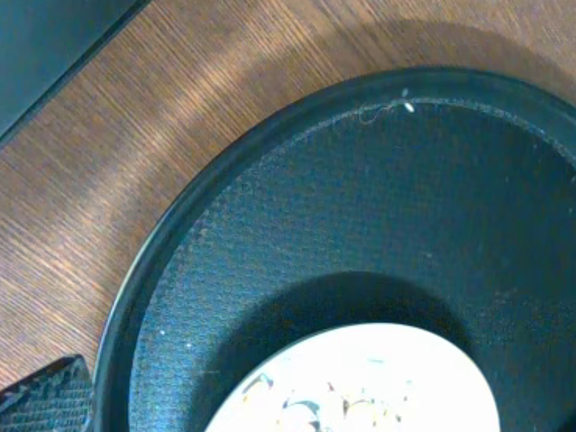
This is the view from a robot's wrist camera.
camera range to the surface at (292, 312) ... 0.279 m.
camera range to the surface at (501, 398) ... 0.322 m.
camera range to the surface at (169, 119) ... 0.248 m.
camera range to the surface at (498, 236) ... 0.299 m.
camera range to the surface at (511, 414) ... 0.327 m.
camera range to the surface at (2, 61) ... 0.226 m.
